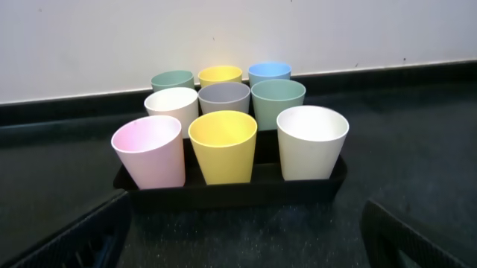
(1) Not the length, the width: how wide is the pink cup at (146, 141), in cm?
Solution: 6.7 centimeters
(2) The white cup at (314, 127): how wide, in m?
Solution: 0.064 meters
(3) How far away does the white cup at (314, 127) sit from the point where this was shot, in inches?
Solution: 11.4 inches
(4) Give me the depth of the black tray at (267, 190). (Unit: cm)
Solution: 26.9 centimeters
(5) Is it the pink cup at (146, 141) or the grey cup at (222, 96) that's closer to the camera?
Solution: The pink cup
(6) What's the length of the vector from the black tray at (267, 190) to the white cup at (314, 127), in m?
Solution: 0.095 meters
